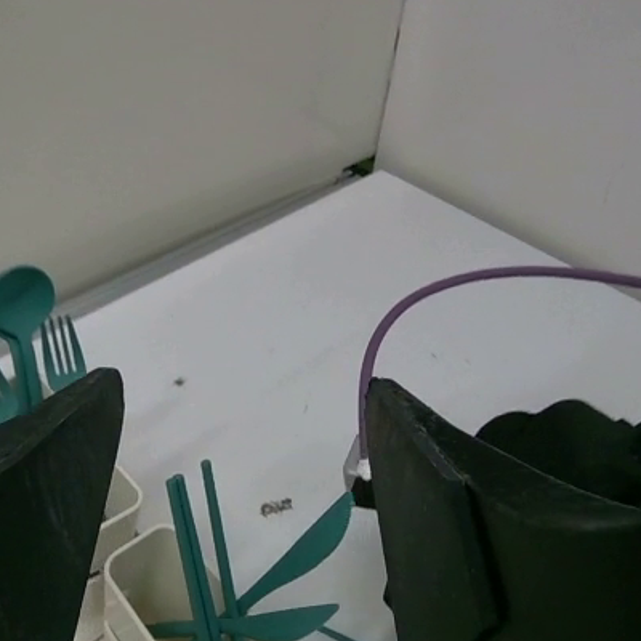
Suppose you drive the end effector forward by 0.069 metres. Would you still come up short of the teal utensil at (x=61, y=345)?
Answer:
Yes.
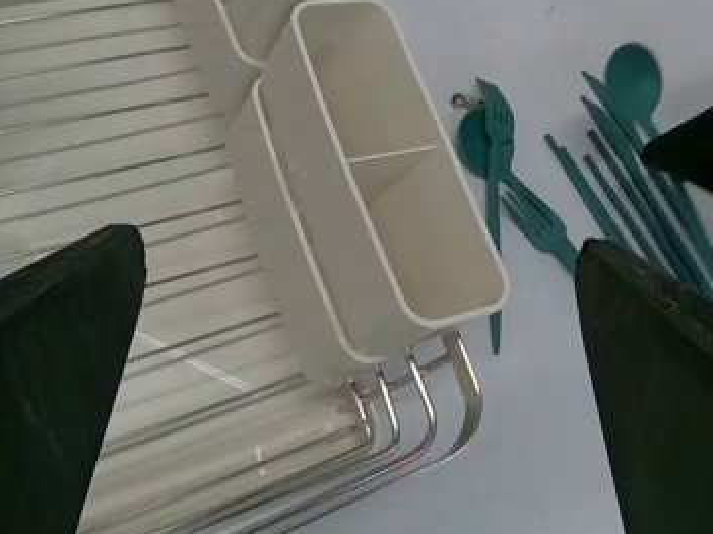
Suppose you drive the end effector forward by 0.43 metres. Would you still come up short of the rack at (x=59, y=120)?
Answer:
No.
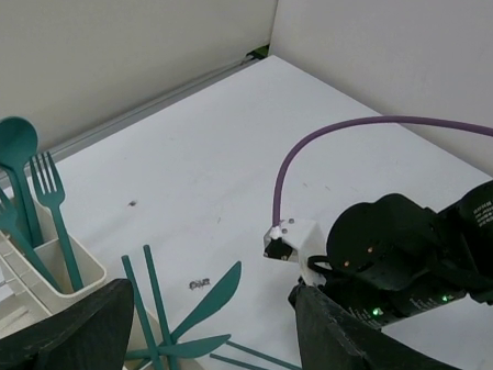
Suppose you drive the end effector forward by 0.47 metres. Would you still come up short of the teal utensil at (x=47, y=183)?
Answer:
No.
